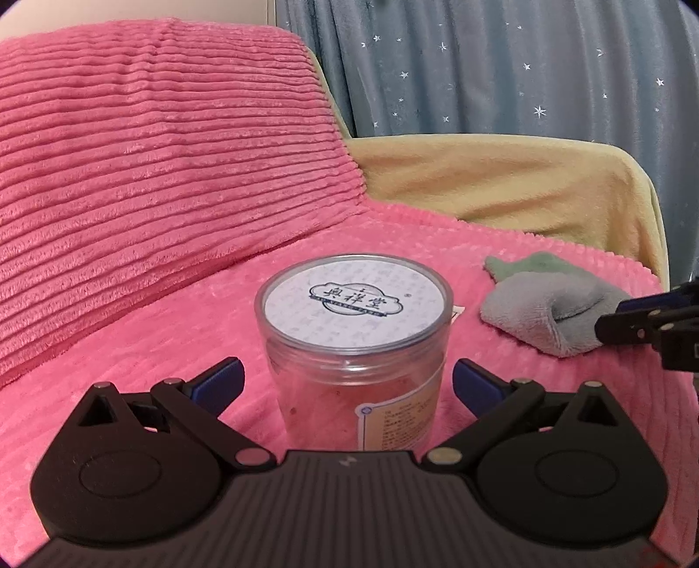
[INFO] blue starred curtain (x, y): (503, 66)
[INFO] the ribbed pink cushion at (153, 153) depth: 307 mm
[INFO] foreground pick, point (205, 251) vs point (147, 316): point (147, 316)
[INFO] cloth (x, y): (538, 315)
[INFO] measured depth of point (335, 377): 106 mm
